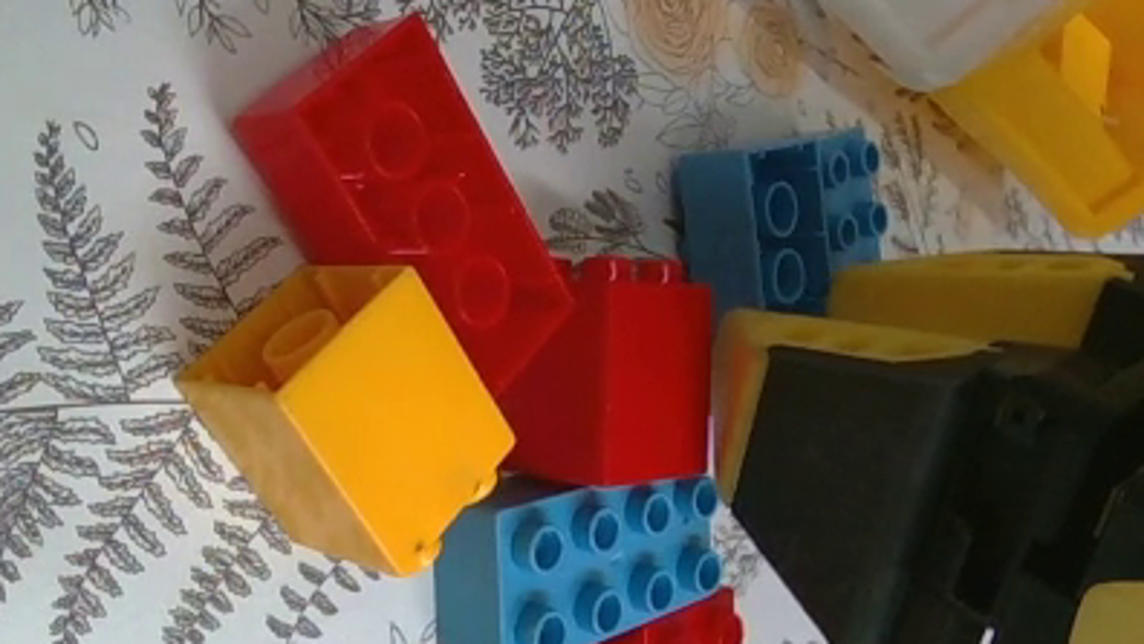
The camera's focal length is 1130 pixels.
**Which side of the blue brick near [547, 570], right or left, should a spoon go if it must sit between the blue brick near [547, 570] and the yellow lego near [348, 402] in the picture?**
left

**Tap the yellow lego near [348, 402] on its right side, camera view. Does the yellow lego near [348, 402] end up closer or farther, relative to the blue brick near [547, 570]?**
farther

